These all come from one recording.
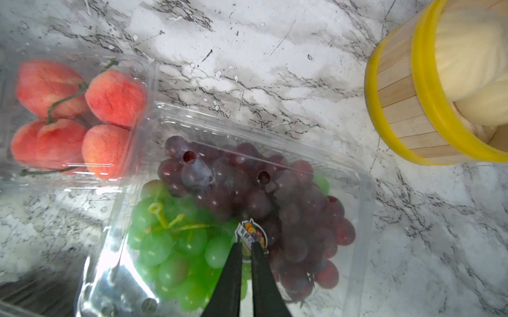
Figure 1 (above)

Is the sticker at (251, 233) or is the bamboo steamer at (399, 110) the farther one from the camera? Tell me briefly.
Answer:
I think the bamboo steamer.
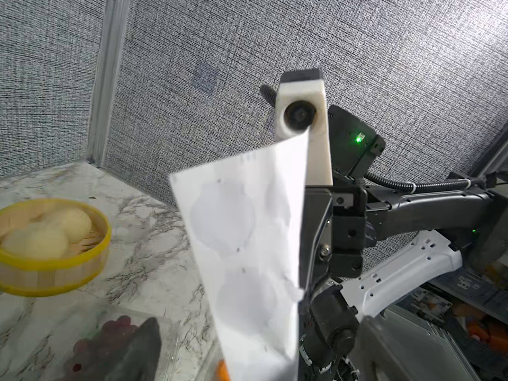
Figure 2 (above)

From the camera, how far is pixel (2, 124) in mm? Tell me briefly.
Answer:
The depth is 482 mm.
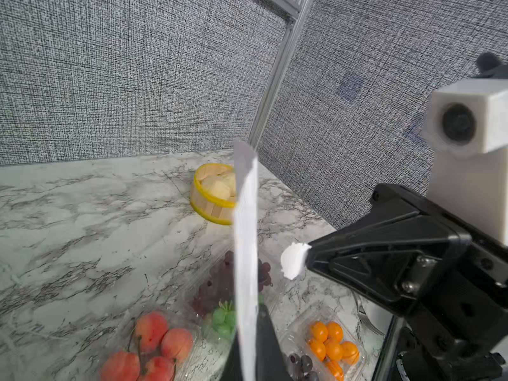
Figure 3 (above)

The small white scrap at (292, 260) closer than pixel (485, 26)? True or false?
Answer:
true
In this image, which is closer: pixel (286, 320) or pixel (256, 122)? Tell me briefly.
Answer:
Pixel (286, 320) is closest.
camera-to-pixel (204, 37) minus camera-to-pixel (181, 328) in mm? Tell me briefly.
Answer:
Close to 266 mm.
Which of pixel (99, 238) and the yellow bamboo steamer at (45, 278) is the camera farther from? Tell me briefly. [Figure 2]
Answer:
That would be pixel (99, 238).
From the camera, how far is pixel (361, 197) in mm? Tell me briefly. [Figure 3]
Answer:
It's roughly 689 mm from the lens.
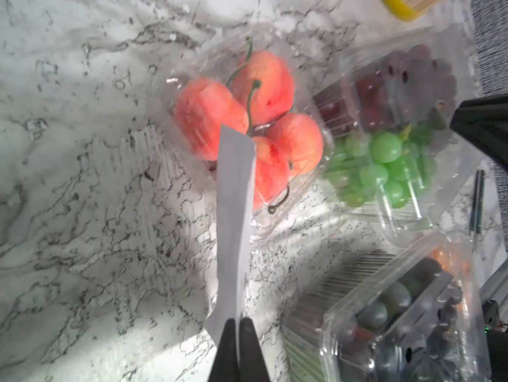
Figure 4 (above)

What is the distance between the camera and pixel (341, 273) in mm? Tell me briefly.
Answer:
It's roughly 211 mm from the lens.
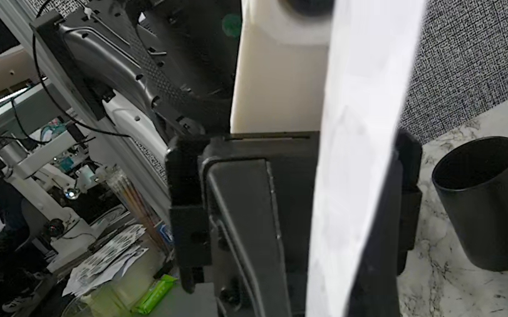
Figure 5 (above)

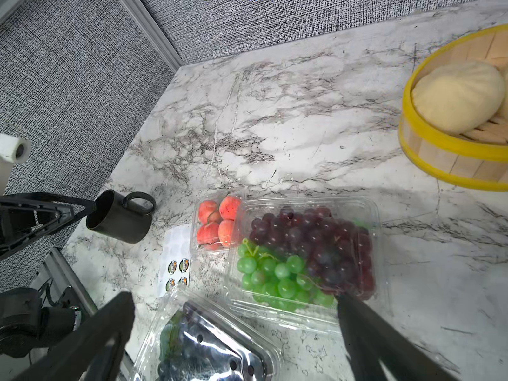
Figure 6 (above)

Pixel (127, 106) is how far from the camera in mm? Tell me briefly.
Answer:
749 mm from the camera.
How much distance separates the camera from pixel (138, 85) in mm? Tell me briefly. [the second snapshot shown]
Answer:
Close to 663 mm.
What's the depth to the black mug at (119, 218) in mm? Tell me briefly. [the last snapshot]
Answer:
I'd say 414 mm.
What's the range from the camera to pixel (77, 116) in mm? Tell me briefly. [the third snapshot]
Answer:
Depth: 461 mm.
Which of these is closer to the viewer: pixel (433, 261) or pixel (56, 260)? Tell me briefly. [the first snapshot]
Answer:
Closer: pixel (56, 260)
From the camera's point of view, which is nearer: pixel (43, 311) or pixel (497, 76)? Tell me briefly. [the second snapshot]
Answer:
Closer: pixel (43, 311)
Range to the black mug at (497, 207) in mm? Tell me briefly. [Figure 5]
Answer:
Close to 357 mm.
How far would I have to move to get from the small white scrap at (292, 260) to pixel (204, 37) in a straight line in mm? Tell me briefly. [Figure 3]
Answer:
605 mm or so.
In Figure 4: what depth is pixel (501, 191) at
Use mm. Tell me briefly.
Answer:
Close to 531 mm.
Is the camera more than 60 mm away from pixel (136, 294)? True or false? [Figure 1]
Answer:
true
